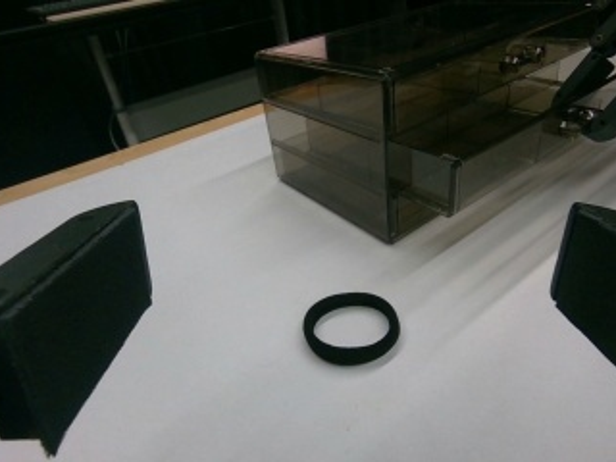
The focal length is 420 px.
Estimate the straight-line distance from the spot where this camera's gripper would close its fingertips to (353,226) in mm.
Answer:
177

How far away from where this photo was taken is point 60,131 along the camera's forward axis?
1.708 meters

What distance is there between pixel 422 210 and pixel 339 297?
0.283ft

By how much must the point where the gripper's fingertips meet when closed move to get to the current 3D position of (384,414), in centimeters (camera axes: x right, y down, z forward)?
(2.3, 8.0, 6.2)

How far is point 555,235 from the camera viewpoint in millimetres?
246

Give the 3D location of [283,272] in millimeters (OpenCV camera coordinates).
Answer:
(-14, 25, 253)

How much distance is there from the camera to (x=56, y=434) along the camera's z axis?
0.065 metres

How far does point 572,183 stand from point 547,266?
0.100 metres

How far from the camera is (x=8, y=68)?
1564 millimetres

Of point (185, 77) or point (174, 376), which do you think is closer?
point (174, 376)

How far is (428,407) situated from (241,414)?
0.078 meters

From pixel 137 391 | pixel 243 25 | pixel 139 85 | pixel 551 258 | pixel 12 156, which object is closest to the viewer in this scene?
pixel 137 391

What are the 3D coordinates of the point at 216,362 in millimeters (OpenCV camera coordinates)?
(-44, 64, 204)

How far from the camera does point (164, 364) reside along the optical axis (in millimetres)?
207

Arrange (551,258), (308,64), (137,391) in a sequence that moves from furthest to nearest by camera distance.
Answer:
1. (308,64)
2. (551,258)
3. (137,391)

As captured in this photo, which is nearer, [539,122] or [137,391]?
[137,391]

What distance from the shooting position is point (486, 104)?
0.261 metres

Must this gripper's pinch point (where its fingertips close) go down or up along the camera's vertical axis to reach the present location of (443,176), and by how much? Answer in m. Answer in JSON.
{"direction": "up", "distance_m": 0.023}

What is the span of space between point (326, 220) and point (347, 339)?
10.8 cm

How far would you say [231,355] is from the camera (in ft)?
0.676

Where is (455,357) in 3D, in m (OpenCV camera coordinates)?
(0.067, 0.057, 0.187)

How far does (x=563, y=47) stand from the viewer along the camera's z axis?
28.4 centimetres

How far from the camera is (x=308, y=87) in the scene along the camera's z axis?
260 millimetres

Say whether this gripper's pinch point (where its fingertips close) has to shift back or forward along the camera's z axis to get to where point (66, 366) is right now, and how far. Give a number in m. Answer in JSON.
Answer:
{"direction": "back", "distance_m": 0.040}

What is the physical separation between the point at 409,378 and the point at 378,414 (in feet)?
0.073

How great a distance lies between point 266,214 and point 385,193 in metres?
0.103
